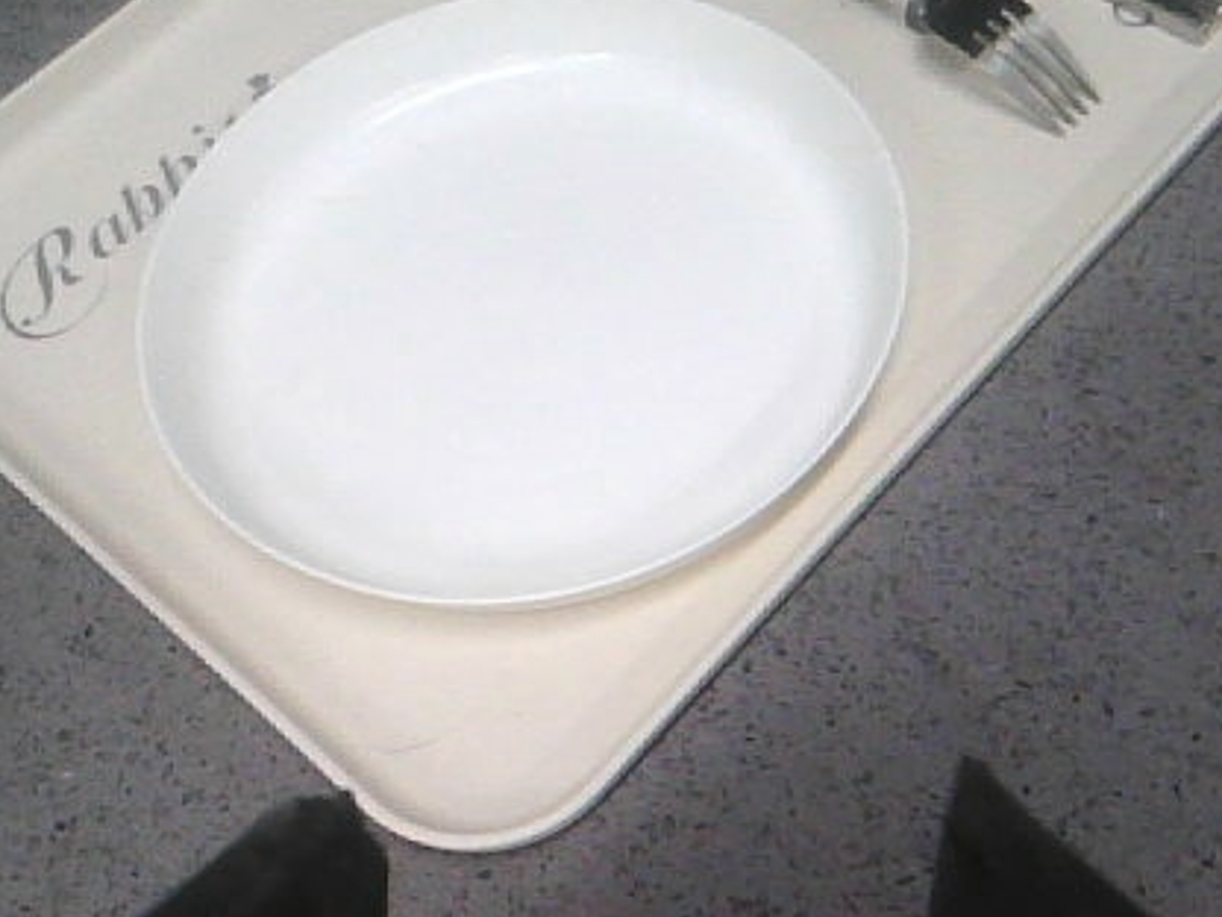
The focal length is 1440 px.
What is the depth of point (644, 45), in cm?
38.6
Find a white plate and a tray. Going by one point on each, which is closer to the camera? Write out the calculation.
White plate: pixel (524, 298), depth: about 36.0 cm
Tray: pixel (480, 727), depth: about 30.8 cm
Comparison: 30.8 < 36.0
Answer: tray
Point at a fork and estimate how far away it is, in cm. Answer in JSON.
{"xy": [967, 7], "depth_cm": 37.2}
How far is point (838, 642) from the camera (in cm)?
31.0
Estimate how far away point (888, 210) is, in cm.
34.4
